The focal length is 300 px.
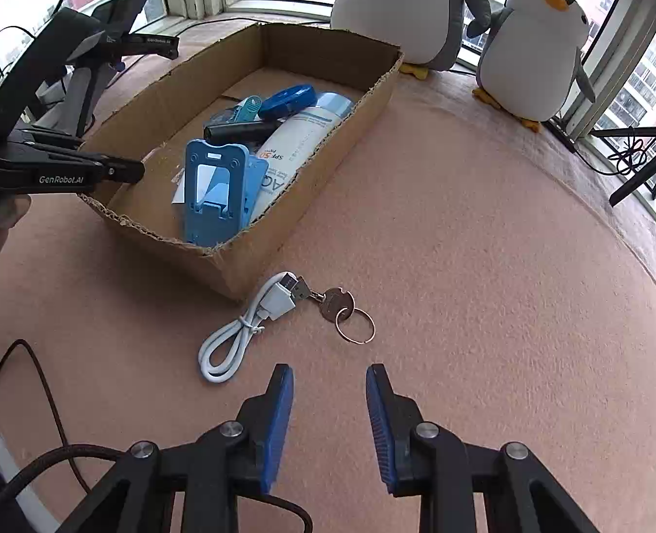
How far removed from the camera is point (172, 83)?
206 millimetres

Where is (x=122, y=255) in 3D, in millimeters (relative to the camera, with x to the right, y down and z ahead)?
(-153, -12, 188)

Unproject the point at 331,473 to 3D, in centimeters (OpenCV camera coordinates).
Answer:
(0.2, 11.4, 13.9)

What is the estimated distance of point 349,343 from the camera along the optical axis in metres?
0.173

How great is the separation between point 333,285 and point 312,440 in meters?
0.094

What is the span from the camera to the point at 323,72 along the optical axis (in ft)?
0.921

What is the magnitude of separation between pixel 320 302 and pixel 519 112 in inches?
14.16

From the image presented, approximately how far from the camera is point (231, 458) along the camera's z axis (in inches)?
2.53

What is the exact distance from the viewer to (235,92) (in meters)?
0.267

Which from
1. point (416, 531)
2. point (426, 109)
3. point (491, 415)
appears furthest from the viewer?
point (426, 109)

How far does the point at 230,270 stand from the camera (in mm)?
138

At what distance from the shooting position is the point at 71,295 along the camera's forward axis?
0.170 meters

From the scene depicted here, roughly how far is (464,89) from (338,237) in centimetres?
31.4

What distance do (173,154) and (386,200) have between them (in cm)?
18.6

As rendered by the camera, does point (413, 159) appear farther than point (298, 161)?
Yes

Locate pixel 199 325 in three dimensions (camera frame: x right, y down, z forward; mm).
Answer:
(-79, 35, 171)

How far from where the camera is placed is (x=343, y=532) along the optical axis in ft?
0.398

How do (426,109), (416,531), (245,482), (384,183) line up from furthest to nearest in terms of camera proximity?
(426,109) → (384,183) → (416,531) → (245,482)

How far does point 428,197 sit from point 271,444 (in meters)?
0.210

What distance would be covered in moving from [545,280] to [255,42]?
1.226ft

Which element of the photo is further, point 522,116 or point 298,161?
point 522,116

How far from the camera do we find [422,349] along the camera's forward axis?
174 mm
